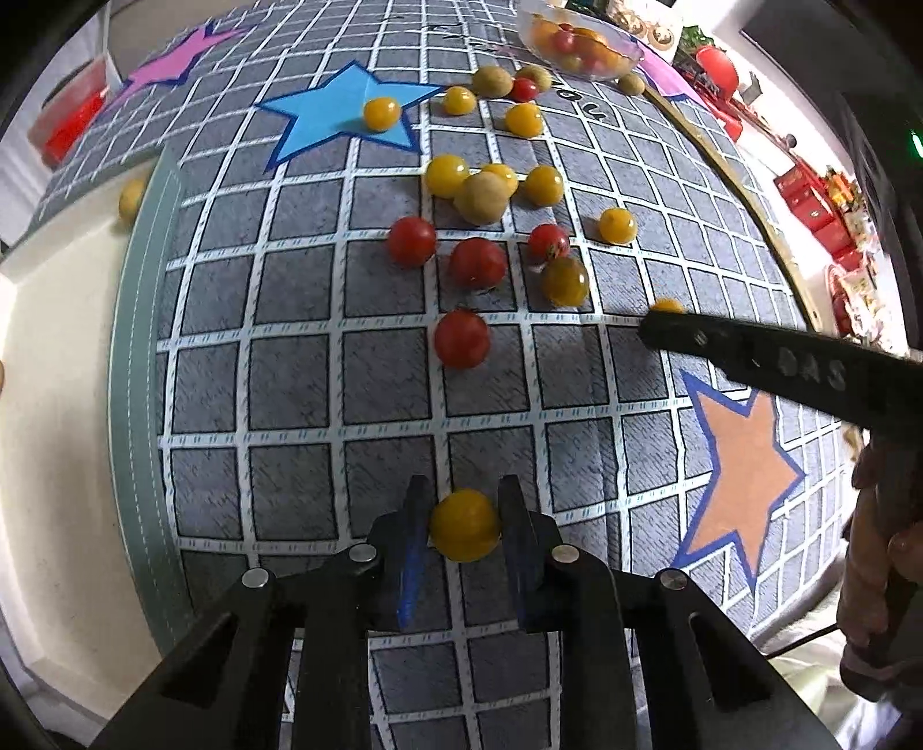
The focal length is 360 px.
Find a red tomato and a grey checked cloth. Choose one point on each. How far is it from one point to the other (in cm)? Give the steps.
Red tomato: at (461, 340), depth ≈ 12.6 cm
Grey checked cloth: at (300, 404), depth ≈ 12.6 cm
Gap in the image plane ≈ 6.6 cm
Depth gap = 12.6 - 12.6 = 0.0 cm
Total distance = √(gap in the image plane² + depth gap²) = √(6.6² + 0.0²) = 6.6 cm
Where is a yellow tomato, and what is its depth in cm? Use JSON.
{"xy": [464, 525], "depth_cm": 11.0}
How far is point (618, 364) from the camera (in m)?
0.15
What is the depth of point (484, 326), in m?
0.13
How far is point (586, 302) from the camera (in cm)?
15.8
